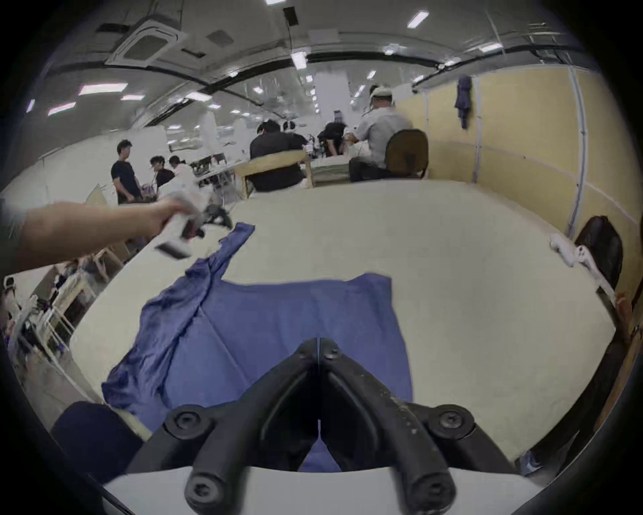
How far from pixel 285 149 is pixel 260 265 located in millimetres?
1265

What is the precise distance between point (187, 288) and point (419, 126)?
287.9 cm

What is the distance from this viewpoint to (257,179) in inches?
50.10

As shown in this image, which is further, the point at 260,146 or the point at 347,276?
the point at 260,146

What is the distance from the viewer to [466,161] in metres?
1.262

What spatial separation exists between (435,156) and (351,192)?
1.772 metres

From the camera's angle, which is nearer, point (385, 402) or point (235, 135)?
point (385, 402)

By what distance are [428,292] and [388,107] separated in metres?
1.699

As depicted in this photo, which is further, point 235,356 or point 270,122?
point 270,122

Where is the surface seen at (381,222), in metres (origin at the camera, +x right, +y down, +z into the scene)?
(0.176, -0.105, 0.535)

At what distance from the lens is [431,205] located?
605 millimetres

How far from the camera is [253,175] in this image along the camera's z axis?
127.4 centimetres

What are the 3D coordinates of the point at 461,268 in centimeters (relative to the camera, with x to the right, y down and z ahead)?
(28.5, 2.0, 31.9)

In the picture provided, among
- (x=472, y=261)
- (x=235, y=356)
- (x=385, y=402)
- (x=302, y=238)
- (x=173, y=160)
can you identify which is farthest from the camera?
(x=173, y=160)

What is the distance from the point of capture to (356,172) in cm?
176.1

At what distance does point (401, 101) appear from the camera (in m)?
2.140

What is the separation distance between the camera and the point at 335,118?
515.9 centimetres

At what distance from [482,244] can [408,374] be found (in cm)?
39.0

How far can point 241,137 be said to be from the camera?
631.6cm

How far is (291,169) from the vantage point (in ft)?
4.216

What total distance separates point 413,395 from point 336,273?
0.833ft

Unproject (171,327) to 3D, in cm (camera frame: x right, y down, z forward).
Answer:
(-30.5, 14.1, 29.2)

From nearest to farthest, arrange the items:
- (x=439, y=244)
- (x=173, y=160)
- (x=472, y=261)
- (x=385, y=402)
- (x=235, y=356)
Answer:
(x=385, y=402) < (x=235, y=356) < (x=472, y=261) < (x=439, y=244) < (x=173, y=160)
